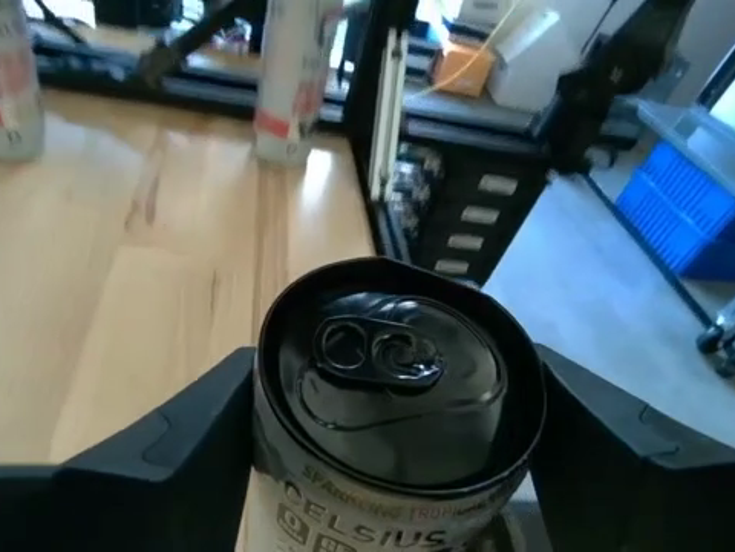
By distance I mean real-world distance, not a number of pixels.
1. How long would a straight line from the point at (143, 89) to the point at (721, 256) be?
7.9 ft
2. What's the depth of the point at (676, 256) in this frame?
7.4 ft
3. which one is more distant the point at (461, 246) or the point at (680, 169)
the point at (680, 169)
